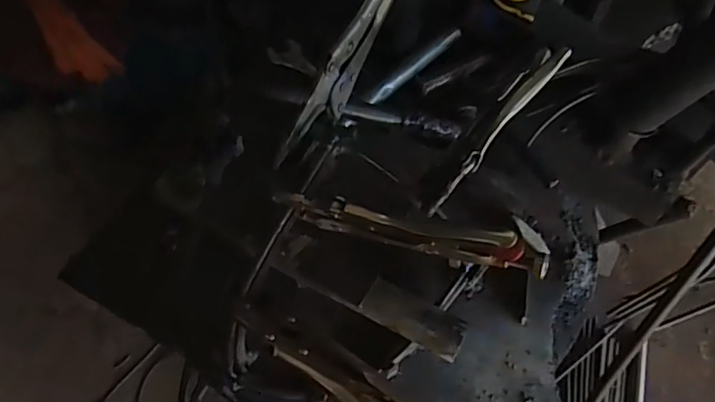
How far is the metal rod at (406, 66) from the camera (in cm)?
58.1
